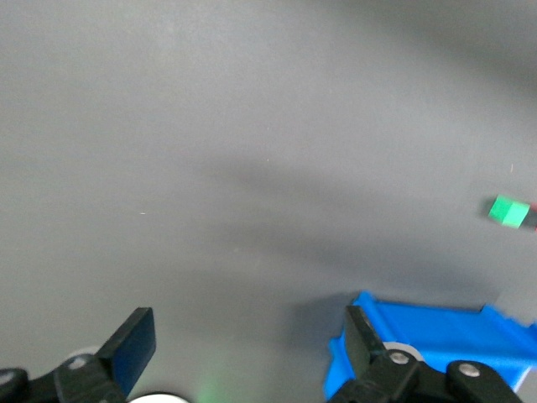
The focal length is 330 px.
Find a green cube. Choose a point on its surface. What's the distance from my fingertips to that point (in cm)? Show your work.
Where the fingertips would meet: pixel (250, 328), depth ~ 16.4 cm
Green cube: pixel (508, 211), depth ~ 54.5 cm
Forward = object depth - fingertip depth = 54.5 - 16.4 = 38.1 cm
Right of the fingertips ~ 41.1 cm
Down from the fingertips ~ -5.1 cm
Total distance = sqrt(forward**2 + right**2 + down**2) = sqrt(38.1**2 + 41.1**2 + (-5.1)**2) = 56.3 cm
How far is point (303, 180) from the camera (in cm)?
51.5
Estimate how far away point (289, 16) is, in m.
0.43
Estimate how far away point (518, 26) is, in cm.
46.4
